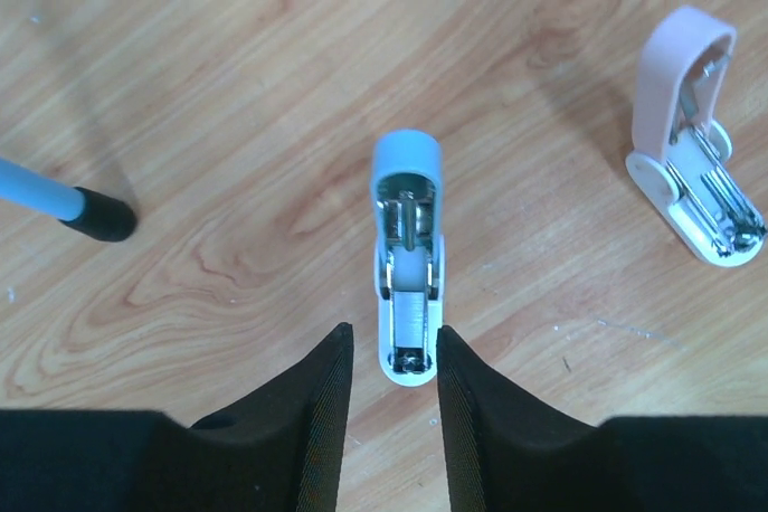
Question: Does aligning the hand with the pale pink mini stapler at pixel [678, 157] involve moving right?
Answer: yep

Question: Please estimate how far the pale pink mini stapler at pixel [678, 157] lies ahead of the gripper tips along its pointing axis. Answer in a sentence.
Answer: The remaining forward travel before the fingers are even with the pale pink mini stapler at pixel [678, 157] is 2.8 in.

